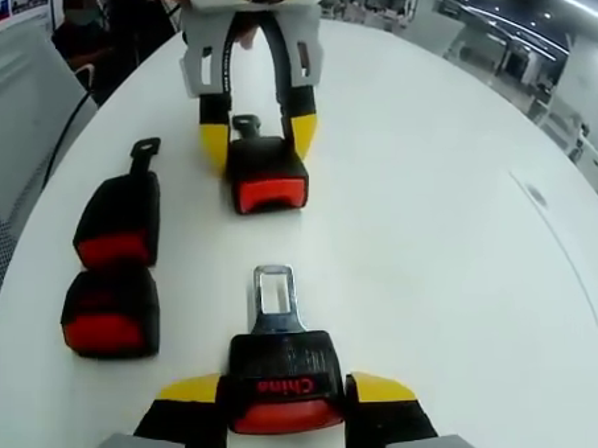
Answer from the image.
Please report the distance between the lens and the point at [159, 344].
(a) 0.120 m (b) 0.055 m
a
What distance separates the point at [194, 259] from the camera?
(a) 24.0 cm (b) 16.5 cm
b
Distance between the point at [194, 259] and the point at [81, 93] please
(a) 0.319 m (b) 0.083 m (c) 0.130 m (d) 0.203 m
a
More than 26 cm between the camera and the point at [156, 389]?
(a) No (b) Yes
a
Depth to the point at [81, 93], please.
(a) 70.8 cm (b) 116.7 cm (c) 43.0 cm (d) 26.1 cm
d
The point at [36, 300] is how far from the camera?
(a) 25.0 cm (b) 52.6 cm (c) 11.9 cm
c
